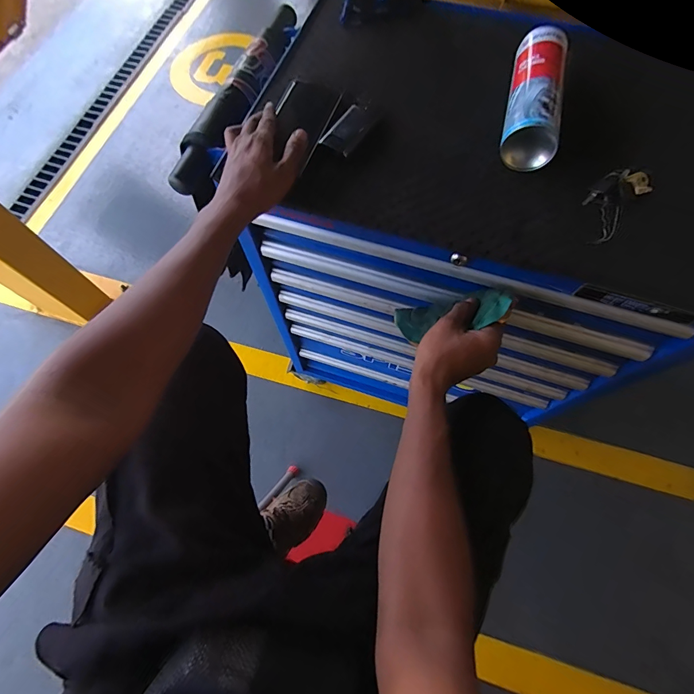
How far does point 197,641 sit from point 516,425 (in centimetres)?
42.5

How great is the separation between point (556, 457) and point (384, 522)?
1165mm

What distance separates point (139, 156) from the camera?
200.3cm

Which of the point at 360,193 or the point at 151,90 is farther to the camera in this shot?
the point at 151,90

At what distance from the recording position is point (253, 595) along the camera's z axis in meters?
0.394

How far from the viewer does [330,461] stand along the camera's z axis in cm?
132.3

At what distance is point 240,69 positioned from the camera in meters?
0.637

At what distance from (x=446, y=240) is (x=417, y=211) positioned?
53 mm

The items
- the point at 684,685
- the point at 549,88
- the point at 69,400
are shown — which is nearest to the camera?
the point at 69,400

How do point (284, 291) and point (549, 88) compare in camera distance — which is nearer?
point (549, 88)

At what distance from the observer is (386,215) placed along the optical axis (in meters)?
0.497

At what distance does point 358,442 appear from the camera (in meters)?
1.337

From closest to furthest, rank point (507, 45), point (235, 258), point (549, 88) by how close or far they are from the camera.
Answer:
point (549, 88) → point (507, 45) → point (235, 258)

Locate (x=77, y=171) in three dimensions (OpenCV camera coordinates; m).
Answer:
(-1.379, -0.898, 1.951)

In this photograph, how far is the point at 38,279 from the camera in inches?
69.52

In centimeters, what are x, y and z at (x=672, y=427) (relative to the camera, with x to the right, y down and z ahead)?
(117.7, 28.9, 138.1)

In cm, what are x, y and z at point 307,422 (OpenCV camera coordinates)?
(-14.3, 27.0, 136.6)

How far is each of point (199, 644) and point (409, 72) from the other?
0.750m

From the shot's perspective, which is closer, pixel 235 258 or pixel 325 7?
pixel 325 7

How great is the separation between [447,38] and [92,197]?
6.173ft

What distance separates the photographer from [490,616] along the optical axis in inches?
51.99

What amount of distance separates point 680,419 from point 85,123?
3156 millimetres

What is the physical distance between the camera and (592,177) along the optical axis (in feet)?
1.634
